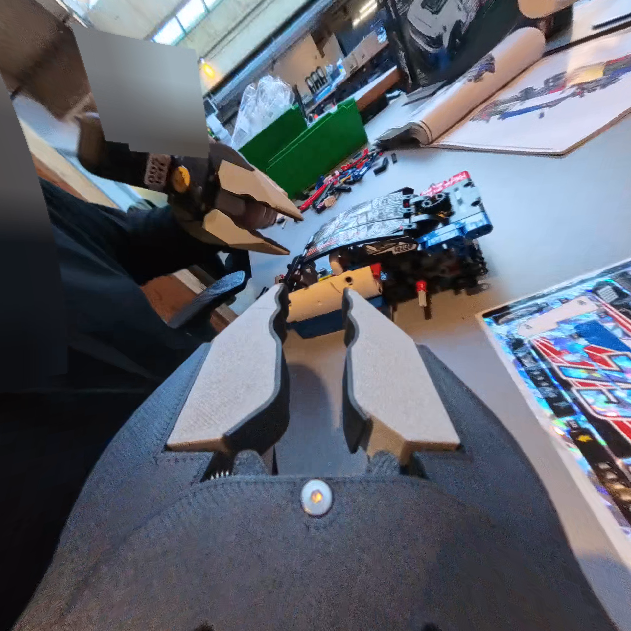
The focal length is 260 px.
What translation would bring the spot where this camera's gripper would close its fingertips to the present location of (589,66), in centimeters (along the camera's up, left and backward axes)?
(26.6, -30.9, -14.5)

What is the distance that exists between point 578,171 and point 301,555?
0.31 metres

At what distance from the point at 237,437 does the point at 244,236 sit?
22.1 cm

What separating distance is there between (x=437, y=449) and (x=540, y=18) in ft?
2.35

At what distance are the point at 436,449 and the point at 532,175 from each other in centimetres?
28.6

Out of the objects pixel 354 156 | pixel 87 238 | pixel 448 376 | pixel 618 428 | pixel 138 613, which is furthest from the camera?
pixel 354 156

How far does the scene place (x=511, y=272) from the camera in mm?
183

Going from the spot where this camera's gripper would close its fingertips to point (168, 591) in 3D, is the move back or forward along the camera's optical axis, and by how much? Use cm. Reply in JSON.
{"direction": "back", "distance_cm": 11.4}

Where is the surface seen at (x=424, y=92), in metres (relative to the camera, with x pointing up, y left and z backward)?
(0.591, -0.288, -0.703)

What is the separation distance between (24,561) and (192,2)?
6949mm

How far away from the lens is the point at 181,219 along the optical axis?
0.923ft

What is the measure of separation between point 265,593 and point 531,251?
23.2cm

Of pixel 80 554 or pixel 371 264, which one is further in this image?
pixel 371 264

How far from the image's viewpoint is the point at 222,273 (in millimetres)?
1103

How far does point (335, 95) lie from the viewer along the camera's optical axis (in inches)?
149.13

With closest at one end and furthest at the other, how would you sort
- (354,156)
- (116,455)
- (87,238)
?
(116,455), (87,238), (354,156)

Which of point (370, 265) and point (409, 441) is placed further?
point (370, 265)

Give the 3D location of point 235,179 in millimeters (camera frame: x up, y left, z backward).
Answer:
(128, 76, -250)

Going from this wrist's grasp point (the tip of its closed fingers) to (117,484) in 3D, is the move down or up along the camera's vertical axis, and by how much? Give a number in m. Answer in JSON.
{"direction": "down", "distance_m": 0.049}

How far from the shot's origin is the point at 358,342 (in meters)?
0.10

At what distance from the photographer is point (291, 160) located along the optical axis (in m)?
0.70

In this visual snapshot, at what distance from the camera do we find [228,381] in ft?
0.26

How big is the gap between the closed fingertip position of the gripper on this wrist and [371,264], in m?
0.07

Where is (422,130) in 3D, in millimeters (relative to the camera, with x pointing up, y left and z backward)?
(292, -169, -419)

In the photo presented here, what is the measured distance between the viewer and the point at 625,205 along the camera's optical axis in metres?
0.17

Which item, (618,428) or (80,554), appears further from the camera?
(618,428)

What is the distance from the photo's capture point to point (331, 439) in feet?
0.58
